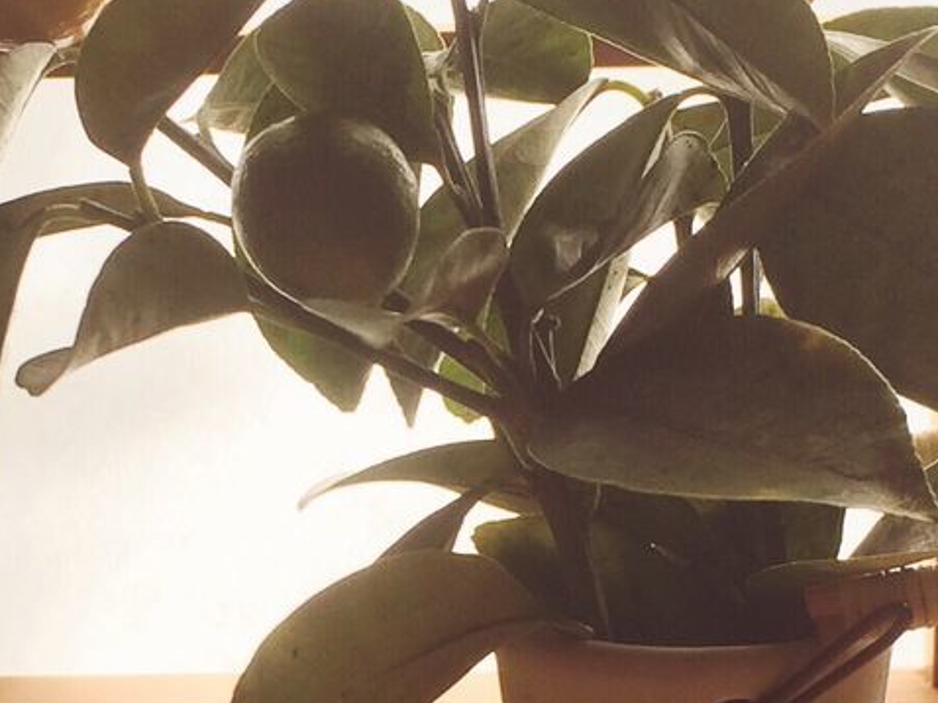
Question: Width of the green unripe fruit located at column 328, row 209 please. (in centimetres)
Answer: The width across the green unripe fruit located at column 328, row 209 works out to 3 cm.

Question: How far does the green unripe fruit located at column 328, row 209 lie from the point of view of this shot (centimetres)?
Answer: From the lens, the green unripe fruit located at column 328, row 209 is about 53 cm away.

